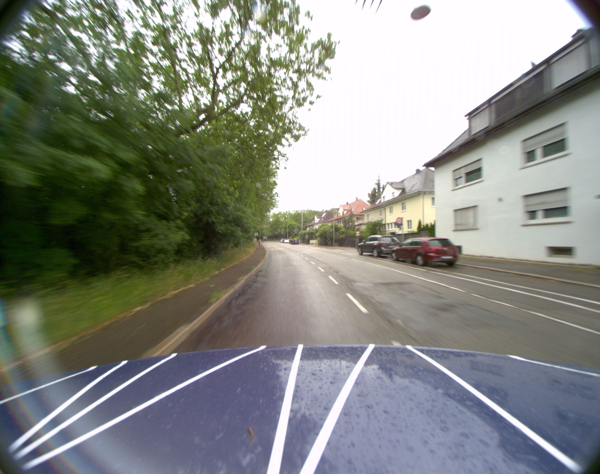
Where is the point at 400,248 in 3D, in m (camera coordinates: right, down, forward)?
(5.89, 0.53, 12.49)

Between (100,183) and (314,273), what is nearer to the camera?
(100,183)

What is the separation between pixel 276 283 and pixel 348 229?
120ft

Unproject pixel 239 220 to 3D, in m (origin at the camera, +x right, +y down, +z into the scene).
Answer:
(-3.18, -0.96, 10.81)

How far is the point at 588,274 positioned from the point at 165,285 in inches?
553

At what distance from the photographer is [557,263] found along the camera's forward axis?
9621mm

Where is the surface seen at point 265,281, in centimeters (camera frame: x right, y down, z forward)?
(-144, 168, 842)

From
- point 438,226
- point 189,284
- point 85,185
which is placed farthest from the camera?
point 438,226

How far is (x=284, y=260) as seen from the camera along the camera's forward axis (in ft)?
52.7

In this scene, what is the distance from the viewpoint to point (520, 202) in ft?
36.3

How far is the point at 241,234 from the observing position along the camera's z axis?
11133 mm

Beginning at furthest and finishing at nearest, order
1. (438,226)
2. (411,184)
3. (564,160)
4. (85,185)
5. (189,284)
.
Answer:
(411,184), (438,226), (564,160), (189,284), (85,185)

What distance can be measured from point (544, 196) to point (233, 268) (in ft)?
52.2

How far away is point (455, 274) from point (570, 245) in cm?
553

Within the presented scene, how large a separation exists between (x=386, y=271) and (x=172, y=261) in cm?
938

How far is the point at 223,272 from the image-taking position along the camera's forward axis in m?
10.3

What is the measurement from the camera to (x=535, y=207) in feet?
34.6

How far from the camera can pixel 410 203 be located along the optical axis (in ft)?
99.8

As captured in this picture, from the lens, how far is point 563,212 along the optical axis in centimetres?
962

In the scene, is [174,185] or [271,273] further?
[271,273]

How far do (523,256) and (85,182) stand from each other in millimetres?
17081

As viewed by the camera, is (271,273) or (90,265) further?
(271,273)

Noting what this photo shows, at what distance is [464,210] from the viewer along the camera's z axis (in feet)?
48.2
